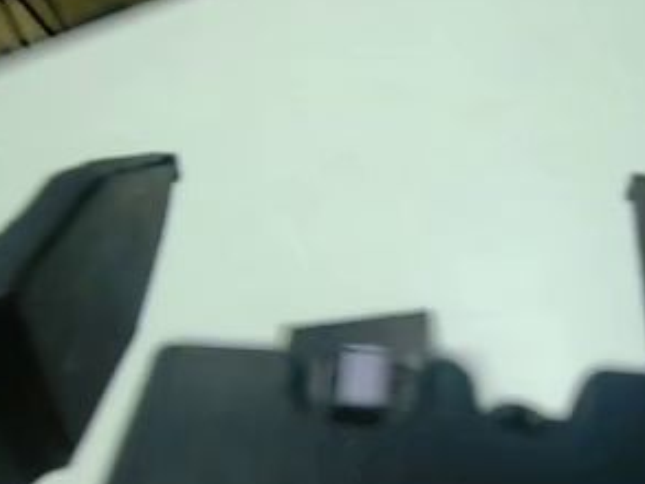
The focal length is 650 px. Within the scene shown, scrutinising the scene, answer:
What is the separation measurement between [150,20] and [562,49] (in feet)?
1.121

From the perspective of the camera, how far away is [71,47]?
551 millimetres

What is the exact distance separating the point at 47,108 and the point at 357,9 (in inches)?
8.96

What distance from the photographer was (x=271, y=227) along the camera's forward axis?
0.310 meters

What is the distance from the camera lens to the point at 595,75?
0.320 m

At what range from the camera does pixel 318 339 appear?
0.224 m

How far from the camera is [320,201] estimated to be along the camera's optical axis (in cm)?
31.4

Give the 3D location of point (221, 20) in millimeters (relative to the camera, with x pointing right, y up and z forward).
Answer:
(-76, 169, 505)

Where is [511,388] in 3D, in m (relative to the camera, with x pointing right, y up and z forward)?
(0.063, -0.049, 0.212)

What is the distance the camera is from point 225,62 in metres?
0.451

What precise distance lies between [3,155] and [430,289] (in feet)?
1.048

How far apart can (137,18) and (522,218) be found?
41.3cm

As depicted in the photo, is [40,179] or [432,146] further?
[40,179]

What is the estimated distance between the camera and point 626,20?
348mm

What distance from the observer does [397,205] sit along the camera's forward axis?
0.968ft

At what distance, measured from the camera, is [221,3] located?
53.4cm

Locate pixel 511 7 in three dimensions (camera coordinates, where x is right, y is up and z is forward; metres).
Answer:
(0.118, 0.147, 0.396)

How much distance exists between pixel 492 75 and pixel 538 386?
19.7cm

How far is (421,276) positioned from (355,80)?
6.66 inches
